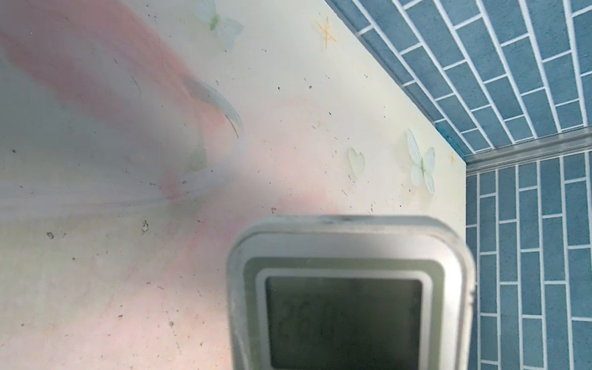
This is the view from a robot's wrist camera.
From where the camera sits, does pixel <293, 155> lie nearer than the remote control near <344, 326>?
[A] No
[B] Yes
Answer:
A
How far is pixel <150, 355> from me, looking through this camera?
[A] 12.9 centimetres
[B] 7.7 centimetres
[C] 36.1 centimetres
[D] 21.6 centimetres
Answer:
D
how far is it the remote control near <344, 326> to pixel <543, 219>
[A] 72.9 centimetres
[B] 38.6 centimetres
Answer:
A
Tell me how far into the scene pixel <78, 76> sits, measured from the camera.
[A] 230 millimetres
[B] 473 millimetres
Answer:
A
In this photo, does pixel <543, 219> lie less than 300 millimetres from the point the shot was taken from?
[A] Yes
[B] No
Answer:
B
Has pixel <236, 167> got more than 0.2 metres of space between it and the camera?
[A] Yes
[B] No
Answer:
A
